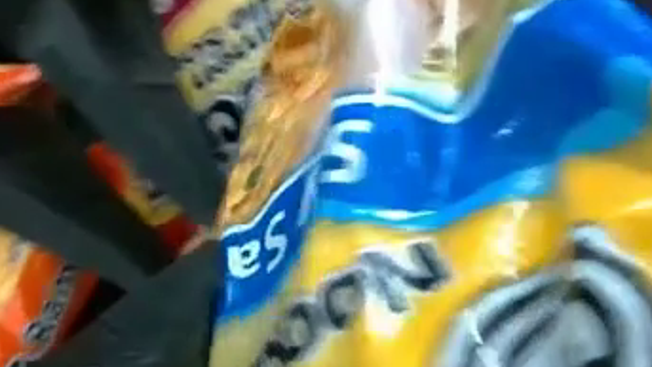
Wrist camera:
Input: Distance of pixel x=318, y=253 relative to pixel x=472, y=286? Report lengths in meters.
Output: Straight line: 0.022 m.
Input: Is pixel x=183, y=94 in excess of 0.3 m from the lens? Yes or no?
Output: No.
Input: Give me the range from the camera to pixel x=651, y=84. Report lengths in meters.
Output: Close to 0.079 m.
